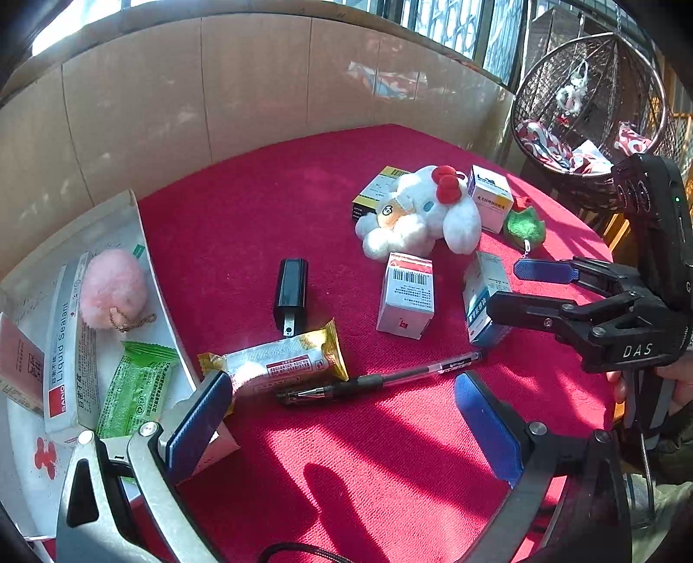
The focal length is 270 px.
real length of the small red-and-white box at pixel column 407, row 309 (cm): 5.6
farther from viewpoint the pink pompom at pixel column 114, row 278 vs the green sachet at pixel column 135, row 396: pink pompom
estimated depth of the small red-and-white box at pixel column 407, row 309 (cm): 16.0
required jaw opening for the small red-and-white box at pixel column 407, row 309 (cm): 3.4
